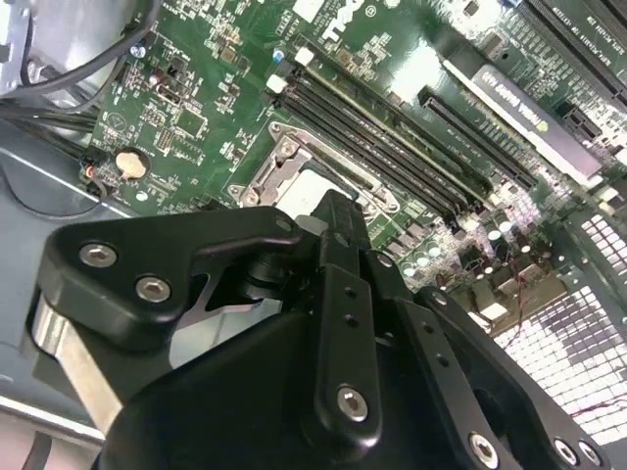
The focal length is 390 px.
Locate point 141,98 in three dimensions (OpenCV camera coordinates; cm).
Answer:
(-10.6, -8.4, 23.9)

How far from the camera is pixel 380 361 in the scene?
0.282ft

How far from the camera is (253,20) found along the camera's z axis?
20.6 centimetres

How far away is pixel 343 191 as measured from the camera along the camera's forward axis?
257 mm

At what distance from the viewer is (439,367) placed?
0.260ft

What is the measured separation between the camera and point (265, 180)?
10.21 inches

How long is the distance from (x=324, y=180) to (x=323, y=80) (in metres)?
0.063

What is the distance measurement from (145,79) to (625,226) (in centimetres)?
26.8

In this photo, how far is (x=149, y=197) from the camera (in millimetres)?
285

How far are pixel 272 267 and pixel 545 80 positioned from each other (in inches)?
7.74

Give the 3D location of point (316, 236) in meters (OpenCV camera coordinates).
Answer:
(0.002, 0.001, 0.124)

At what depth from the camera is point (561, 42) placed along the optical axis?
19.2 cm

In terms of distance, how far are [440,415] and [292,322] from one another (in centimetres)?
3.4

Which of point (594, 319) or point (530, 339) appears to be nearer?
point (594, 319)

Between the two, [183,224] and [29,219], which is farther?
[29,219]

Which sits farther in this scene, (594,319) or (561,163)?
(594,319)

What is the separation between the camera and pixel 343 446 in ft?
0.190
